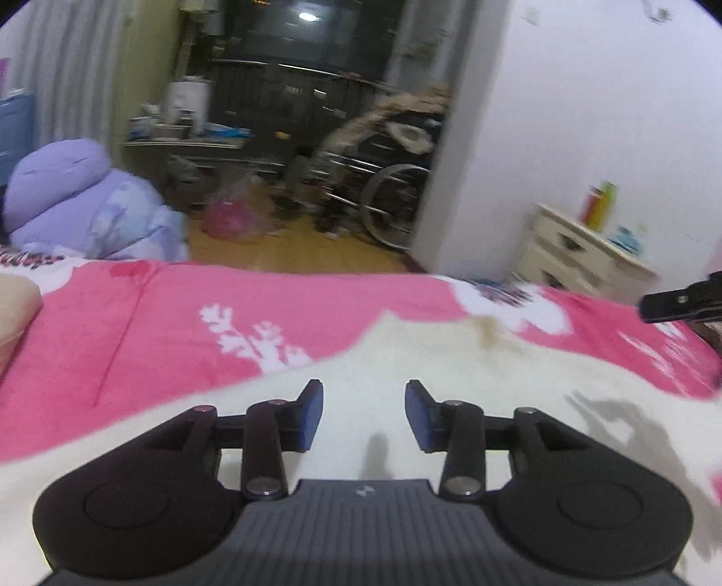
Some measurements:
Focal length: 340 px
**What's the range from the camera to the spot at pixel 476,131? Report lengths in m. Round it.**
1.2 meters

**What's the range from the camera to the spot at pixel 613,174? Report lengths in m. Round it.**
1.3 meters

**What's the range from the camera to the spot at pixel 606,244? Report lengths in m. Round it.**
1.0 meters

